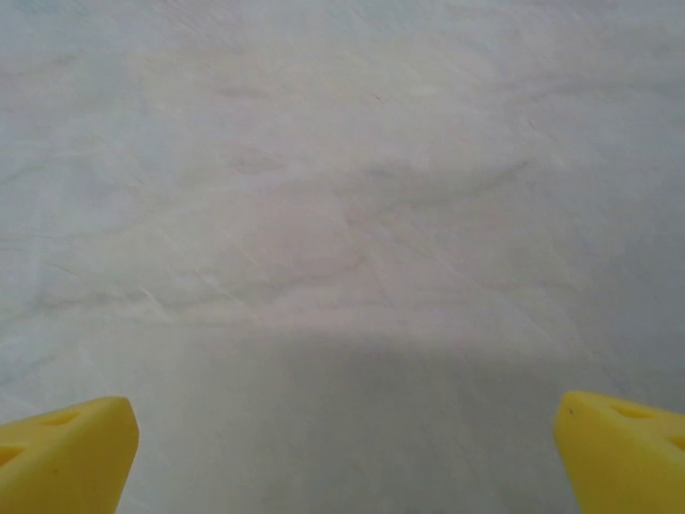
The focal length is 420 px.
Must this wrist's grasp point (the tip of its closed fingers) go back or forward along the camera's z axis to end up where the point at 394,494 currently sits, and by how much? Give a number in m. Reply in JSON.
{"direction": "forward", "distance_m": 0.037}

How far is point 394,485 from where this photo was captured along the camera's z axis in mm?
131

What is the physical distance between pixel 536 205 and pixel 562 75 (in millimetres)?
100

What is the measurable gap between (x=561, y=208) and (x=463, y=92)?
0.310 feet

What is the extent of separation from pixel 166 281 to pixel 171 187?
6.2 centimetres

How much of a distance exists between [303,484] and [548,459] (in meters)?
0.077

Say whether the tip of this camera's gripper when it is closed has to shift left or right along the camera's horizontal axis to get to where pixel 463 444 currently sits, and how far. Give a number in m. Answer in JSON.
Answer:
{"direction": "right", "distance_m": 0.039}

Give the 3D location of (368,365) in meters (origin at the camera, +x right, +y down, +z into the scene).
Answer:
(0.012, 0.039, 0.155)

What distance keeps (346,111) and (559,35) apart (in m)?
0.141

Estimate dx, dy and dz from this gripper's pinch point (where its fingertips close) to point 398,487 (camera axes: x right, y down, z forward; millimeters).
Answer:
(18, 37, 38)

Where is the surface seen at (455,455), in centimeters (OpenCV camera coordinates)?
(3.8, 6.3, 13.4)

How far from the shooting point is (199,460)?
144mm

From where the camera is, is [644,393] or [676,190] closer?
[644,393]

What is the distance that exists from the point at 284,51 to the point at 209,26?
0.284ft

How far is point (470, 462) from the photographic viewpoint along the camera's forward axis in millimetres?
132

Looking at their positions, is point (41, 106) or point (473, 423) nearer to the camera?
point (473, 423)

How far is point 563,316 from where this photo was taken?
6.09 inches

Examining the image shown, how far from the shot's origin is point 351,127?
0.234 meters

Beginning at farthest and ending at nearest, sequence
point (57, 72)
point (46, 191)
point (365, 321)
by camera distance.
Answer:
point (57, 72)
point (46, 191)
point (365, 321)

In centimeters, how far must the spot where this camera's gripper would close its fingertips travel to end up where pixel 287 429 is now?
6.2

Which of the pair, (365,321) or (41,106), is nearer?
(365,321)

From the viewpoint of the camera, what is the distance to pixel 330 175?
8.46 inches

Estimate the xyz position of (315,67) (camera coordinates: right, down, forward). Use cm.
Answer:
(-1.5, -12.4, 27.4)

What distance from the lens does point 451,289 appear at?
16.8 centimetres

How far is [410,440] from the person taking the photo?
0.138 m

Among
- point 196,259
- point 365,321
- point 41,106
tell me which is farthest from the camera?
point 41,106

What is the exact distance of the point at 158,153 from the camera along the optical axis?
24.6cm
